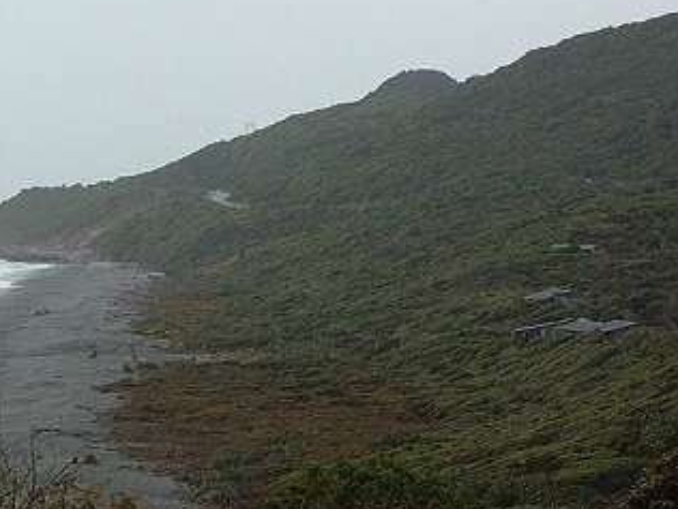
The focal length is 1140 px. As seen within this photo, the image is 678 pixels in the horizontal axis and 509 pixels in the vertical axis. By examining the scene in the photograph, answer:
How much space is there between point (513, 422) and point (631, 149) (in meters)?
43.2

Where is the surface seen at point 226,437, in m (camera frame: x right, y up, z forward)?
(-2.33, -3.78, 23.57)

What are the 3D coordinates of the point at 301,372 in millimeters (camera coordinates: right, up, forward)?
(-1106, -3435, 33353)

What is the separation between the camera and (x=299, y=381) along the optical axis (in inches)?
1252

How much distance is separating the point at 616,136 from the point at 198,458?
49.5 metres

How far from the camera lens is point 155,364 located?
34.4 meters

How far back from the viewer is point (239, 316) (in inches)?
1888

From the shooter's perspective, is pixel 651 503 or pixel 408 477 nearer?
pixel 651 503

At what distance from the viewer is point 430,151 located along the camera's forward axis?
78234 millimetres

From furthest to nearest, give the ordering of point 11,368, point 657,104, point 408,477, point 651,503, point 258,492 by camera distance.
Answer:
point 657,104, point 11,368, point 258,492, point 408,477, point 651,503

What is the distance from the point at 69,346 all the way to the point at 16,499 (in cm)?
3345

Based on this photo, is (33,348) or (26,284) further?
(26,284)

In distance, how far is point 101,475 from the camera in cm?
1915

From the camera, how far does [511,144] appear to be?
72.2 metres

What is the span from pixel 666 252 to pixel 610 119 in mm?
32254

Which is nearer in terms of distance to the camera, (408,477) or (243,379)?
(408,477)

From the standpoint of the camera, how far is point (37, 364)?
33122 mm

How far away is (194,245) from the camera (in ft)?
253

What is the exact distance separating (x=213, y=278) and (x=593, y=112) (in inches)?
1070

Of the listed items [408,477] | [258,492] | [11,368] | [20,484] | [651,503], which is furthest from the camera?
[11,368]

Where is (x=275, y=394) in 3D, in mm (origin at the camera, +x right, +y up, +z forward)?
(-1650, -3622, 29676)

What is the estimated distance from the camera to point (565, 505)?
1503 centimetres

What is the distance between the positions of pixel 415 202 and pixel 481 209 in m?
7.20
